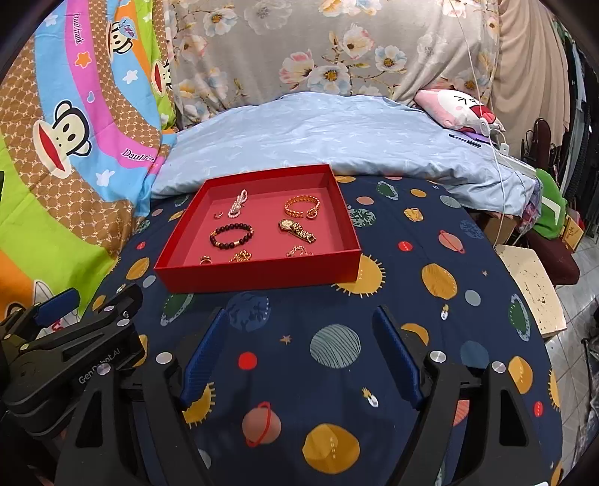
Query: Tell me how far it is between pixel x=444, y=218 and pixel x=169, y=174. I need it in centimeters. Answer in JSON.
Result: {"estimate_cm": 61.8}
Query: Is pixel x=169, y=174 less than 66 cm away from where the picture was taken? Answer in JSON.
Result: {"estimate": true}
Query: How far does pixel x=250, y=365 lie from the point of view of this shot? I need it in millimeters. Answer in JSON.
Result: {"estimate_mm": 202}
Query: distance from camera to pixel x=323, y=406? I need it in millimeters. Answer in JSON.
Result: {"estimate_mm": 169}
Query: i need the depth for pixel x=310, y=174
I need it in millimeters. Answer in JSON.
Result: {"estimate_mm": 416}
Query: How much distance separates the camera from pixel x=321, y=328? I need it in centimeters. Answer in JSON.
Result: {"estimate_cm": 22.6}
